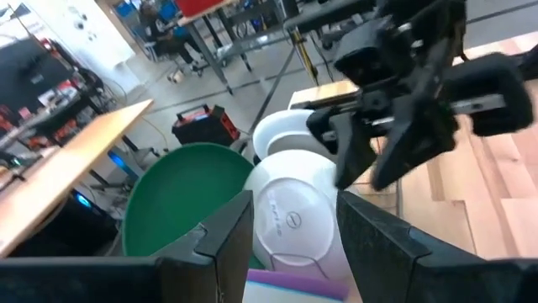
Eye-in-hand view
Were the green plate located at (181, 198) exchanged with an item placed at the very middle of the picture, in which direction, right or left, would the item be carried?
left
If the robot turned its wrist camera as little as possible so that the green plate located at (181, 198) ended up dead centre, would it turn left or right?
left
